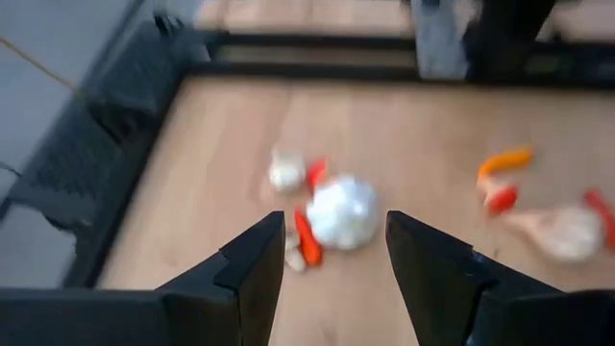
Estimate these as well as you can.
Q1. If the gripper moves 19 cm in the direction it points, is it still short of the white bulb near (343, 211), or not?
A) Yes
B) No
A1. B

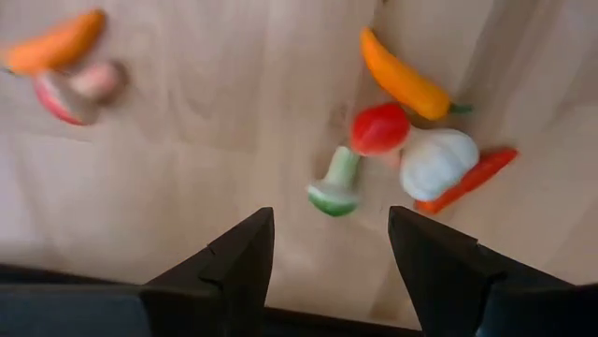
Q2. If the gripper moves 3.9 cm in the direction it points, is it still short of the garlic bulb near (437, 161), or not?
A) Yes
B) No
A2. B

